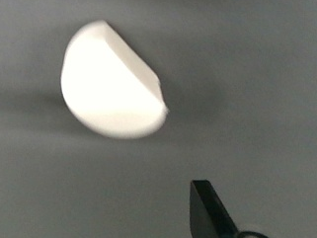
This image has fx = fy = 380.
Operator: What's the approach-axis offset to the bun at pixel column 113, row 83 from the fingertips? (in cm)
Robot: 4.3 cm.
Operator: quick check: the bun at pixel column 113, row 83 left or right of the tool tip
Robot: Right.
